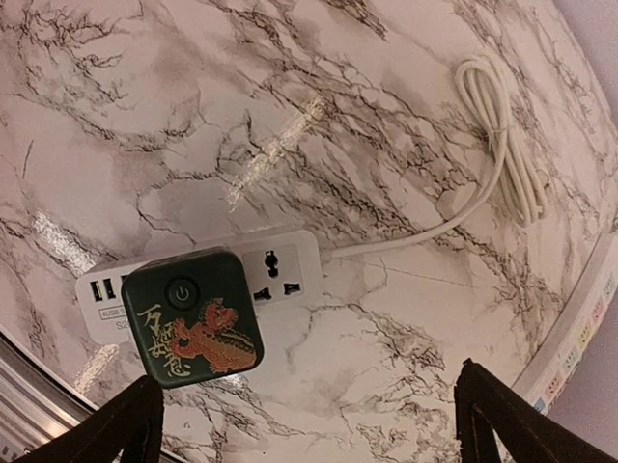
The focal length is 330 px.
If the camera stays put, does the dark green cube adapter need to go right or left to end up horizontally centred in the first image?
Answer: Right
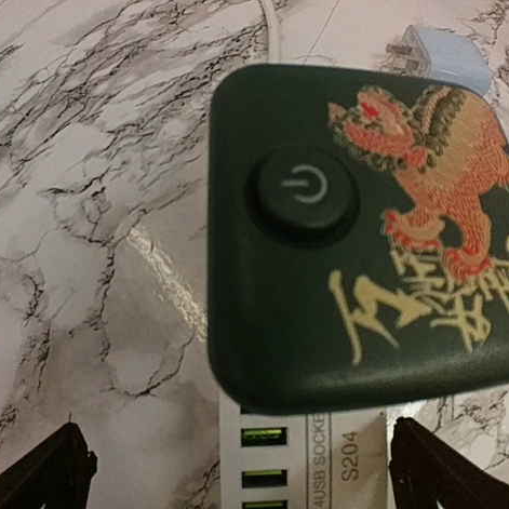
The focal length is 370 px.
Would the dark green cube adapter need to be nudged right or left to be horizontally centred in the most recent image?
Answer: Left
